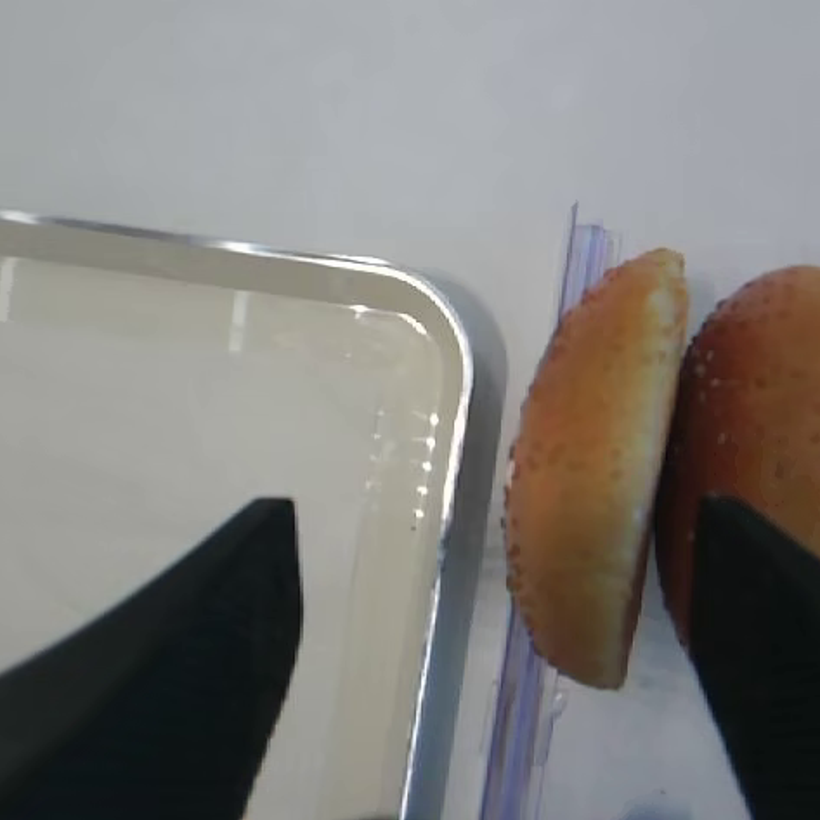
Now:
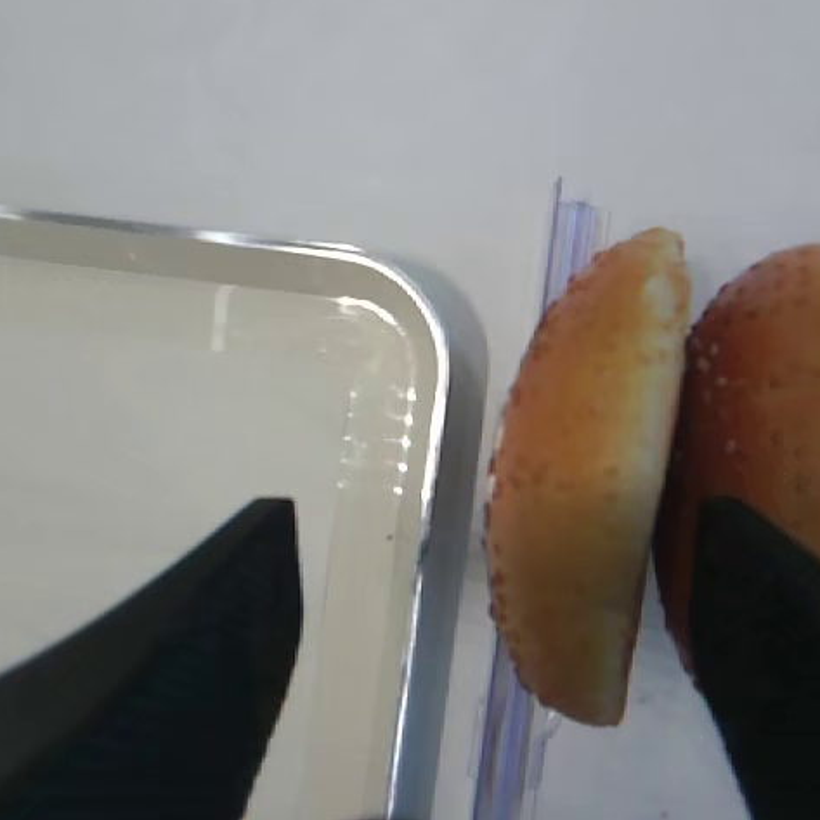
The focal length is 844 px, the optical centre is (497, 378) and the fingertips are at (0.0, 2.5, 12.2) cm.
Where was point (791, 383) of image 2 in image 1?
[774, 384]
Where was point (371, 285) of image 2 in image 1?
[401, 296]
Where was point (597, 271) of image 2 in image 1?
[607, 285]
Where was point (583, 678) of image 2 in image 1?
[588, 639]
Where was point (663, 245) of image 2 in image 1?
[665, 263]
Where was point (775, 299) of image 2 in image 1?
[763, 311]
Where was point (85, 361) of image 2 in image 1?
[118, 357]
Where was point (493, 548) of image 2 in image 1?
[511, 523]
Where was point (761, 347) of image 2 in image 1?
[750, 353]
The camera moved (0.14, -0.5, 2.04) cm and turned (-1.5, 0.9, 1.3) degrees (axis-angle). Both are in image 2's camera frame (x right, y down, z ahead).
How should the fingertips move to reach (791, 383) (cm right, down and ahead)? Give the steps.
Match in image 1: (774, 384)
Lens distortion: small
Corrected for the turn = (774, 384) rotated by (1.5, -0.9, -1.3) degrees = (759, 356)
Shift in x = 759 - 791 = -32 px
Pixels from centre = 759 - 497 = 262 px
Depth = (focal length × move right - pixels from centre × move ahead) / shift = (844 × 0.14 - 262 × 2.04) / (-32) = (118.16 - 534.48) / (-32) = -416.32 / (-32) = 13.0 cm
Right of the camera = (x - centre x) × depth / focal length = (791 - 497) × 13.0 / 844 = 4.5 cm
Down from the camera = (y - centre y) × depth / focal length = (383 - 378) × 13.0 / 844 = 0.1 cm
From the fingertips = (right, down, depth) - fingertips = (4.5, 0.1, 13.0) - (0.0, 2.5, 12.2) = (4.5, -2.4, 0.8) cm
Between the fingers? no
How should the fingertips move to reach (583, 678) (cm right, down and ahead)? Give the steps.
Match in image 1: (588, 639)
Lens distortion: small
Corrected for the turn = (588, 639) rotated by (1.5, -0.9, -1.3) degrees = (580, 613)
Shift in y = 613 - 678 = -65 px
Pixels from centre = 613 - 378 = 235 px
Depth = (focal length × move down - pixels from centre × move ahead) / shift = (844 × (-0.5) - 235 × 2.04) / (-65) = (-422 - 479.4) / (-65) = -901.4 / (-65) = 13.9 cm
Right of the camera = (x - centre x) × depth / focal length = (583 - 497) × 13.9 / 844 = 1.4 cm
Down from the camera = (y - centre y) × depth / focal length = (678 - 378) × 13.9 / 844 = 4.9 cm
From the fingertips = (right, down, depth) - fingertips = (1.4, 4.9, 13.9) - (0.0, 2.5, 12.2) = (1.4, 2.4, 1.7) cm
Between the fingers? no
